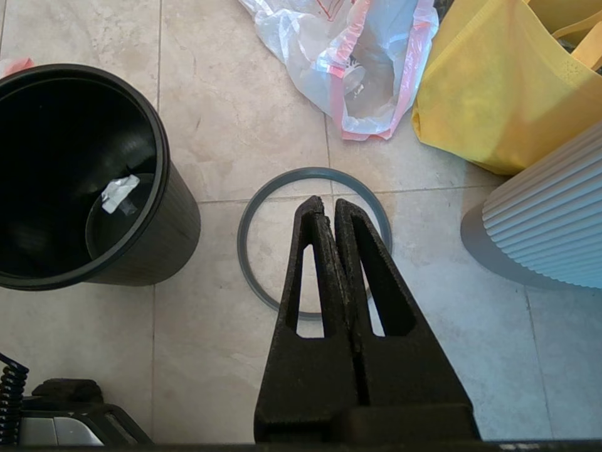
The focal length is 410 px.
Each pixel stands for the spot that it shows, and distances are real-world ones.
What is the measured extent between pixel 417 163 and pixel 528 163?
18.4cm

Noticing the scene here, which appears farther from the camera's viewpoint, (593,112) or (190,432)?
(190,432)

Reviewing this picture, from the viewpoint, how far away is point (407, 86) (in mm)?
646

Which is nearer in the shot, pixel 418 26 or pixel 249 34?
pixel 418 26

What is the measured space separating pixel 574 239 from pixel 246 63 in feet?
1.961

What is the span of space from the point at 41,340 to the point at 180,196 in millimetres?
354

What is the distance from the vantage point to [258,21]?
0.723m

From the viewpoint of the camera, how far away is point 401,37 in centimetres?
61.0

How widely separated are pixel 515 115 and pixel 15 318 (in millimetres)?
806

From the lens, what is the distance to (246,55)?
751mm

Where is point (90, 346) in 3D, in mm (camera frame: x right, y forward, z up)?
(-332, 631, -191)

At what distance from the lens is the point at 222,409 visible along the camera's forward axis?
61.8 cm

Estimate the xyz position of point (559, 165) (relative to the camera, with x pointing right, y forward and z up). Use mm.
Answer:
(277, 426, 65)

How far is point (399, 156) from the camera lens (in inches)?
27.95

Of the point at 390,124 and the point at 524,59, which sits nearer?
the point at 524,59

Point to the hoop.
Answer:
[242,242]

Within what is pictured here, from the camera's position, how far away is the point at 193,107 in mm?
726

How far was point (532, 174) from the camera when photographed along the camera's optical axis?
1.576 feet
